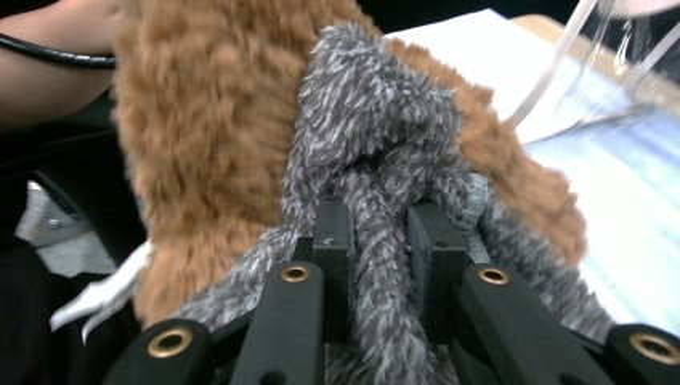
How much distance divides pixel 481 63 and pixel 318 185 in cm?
46.5

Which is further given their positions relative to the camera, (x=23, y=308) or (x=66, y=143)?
(x=66, y=143)

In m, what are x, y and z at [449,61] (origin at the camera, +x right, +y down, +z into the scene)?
(0.154, -0.183, 0.486)

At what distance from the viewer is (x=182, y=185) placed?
97 mm

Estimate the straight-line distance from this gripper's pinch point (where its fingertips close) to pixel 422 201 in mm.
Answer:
23

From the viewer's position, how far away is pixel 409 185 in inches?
3.63

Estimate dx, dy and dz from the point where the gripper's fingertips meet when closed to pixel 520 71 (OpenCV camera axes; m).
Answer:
(0.227, -0.165, 0.341)

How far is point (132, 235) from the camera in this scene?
1.689 ft

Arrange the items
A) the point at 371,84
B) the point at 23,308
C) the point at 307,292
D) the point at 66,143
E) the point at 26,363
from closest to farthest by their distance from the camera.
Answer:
the point at 307,292
the point at 371,84
the point at 26,363
the point at 23,308
the point at 66,143

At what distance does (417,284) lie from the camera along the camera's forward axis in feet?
0.263

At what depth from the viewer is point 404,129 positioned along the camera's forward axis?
9.1 cm

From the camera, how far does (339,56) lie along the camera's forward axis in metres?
0.094

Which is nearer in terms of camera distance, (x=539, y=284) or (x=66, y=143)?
(x=539, y=284)

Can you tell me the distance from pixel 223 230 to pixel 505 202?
3.40 inches

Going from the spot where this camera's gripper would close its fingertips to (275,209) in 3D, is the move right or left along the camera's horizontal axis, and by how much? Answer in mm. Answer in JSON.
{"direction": "left", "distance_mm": 28}

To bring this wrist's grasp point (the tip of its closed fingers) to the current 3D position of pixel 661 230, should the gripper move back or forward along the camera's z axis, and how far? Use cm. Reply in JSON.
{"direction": "forward", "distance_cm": 16.3}

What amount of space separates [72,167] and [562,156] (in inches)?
21.16

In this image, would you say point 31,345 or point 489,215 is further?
point 31,345

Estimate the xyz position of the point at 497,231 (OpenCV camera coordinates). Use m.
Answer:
(0.045, 0.011, 0.099)

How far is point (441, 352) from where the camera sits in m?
0.077

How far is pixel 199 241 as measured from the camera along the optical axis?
103mm

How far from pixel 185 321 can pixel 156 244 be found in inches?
2.16

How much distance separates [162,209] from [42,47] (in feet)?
0.919

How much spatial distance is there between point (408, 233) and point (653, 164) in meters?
0.364

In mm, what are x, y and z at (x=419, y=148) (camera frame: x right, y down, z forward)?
(21, -12, 93)

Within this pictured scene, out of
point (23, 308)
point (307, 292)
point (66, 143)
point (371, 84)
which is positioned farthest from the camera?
point (66, 143)

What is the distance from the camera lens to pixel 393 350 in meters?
0.068
